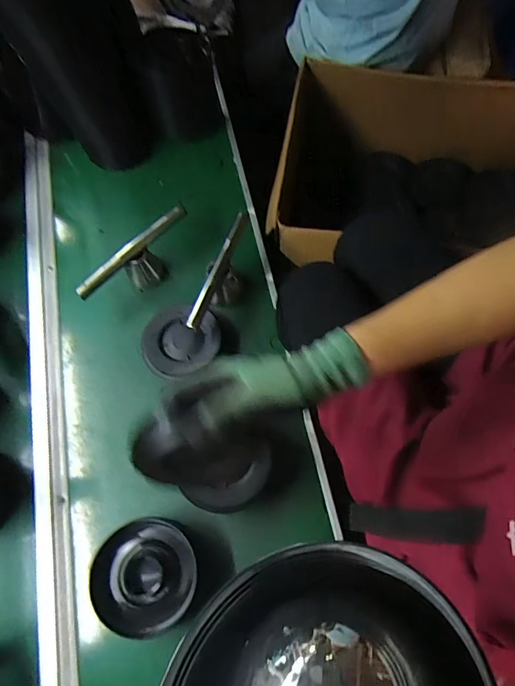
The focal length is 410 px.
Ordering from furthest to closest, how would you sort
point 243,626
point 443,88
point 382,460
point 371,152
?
point 371,152
point 443,88
point 382,460
point 243,626

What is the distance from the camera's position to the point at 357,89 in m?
0.838

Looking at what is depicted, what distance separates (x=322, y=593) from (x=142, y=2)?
3.295ft

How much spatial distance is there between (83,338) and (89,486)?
217 mm

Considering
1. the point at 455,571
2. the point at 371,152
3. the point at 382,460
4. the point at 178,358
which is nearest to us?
the point at 455,571

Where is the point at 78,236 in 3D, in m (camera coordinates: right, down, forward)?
(-0.296, -0.170, 0.722)

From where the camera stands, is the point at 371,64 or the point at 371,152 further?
the point at 371,152

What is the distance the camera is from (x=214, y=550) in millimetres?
506

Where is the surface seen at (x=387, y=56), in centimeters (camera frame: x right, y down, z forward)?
(25.1, -54.0, 82.7)

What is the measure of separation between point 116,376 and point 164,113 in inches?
18.09

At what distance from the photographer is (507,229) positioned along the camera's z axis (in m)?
1.032

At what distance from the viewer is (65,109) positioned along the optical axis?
0.701m

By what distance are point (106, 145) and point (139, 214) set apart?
0.138m

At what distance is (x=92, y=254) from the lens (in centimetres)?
69.7

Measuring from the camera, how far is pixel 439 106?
2.756 feet

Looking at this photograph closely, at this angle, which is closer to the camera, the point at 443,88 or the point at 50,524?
the point at 50,524

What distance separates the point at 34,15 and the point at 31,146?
0.242 metres

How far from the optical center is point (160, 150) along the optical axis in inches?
30.45

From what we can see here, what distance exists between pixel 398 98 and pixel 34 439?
0.884m

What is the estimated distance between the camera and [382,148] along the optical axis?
0.951 metres

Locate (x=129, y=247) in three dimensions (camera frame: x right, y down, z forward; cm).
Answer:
(-18.4, -13.2, 62.0)

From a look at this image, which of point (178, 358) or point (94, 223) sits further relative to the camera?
point (94, 223)

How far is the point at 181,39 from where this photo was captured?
736 mm
